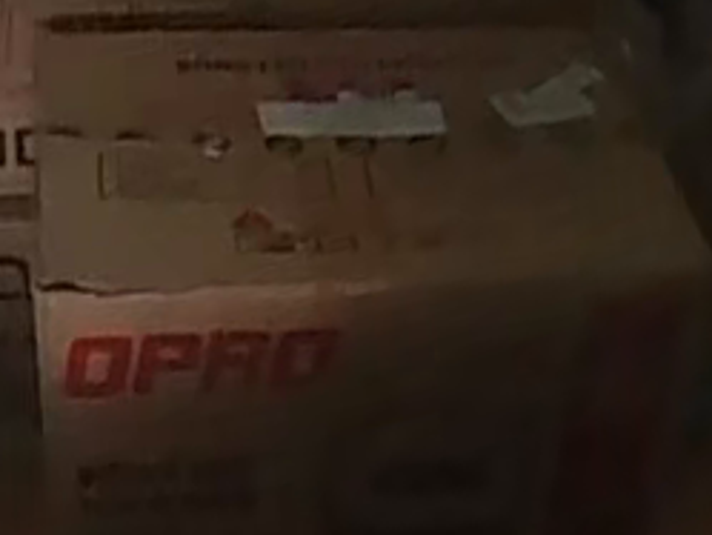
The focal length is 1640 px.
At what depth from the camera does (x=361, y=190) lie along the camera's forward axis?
4.032 feet

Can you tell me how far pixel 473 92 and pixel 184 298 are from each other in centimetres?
43.4

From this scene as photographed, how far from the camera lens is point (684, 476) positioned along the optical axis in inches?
56.06

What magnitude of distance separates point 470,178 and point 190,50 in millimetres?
304

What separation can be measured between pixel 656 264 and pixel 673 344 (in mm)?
90

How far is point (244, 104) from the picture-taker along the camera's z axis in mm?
1348

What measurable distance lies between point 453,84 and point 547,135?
6.32 inches

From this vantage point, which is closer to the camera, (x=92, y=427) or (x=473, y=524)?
(x=92, y=427)

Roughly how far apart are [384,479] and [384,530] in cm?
5.3

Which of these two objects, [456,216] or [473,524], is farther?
[473,524]

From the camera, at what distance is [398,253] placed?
3.891ft

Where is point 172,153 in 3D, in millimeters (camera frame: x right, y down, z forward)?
(-144, -90, 1284)

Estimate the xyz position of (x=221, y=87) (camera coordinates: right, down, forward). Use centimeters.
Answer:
(-11.3, -15.2, 137.7)

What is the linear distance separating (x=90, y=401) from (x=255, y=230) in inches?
6.69

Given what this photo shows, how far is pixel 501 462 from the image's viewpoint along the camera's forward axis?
1.34m

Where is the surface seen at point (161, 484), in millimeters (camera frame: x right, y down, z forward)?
(-145, 163, 1220)

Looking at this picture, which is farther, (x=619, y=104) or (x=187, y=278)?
(x=619, y=104)

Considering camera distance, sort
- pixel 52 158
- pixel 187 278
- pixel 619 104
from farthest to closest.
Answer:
1. pixel 619 104
2. pixel 52 158
3. pixel 187 278

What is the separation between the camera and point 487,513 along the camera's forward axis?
1353 millimetres

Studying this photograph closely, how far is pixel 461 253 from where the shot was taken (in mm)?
1205

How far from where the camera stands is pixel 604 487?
4.555 ft

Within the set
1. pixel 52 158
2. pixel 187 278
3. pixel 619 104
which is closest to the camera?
pixel 187 278

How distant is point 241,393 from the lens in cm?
118.1
